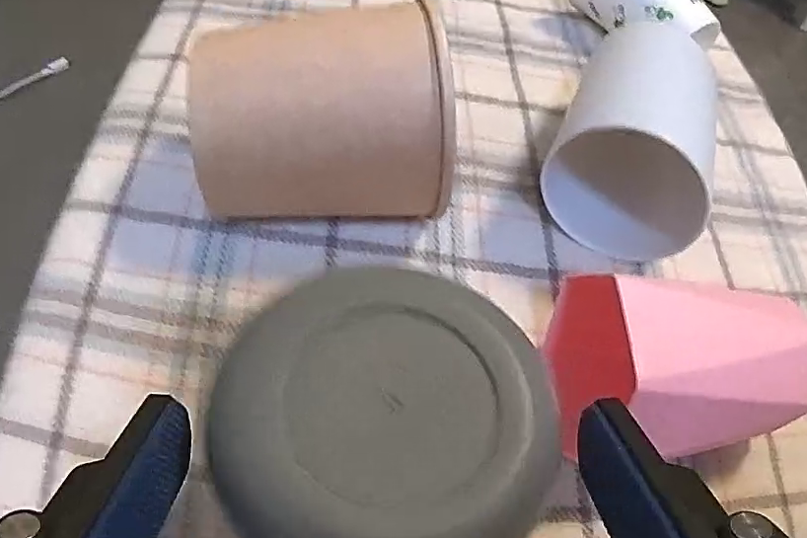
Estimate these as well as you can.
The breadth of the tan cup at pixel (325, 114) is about 88 millimetres.
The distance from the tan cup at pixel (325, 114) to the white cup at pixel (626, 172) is 139 millimetres.
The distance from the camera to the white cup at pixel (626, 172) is 251 millimetres.
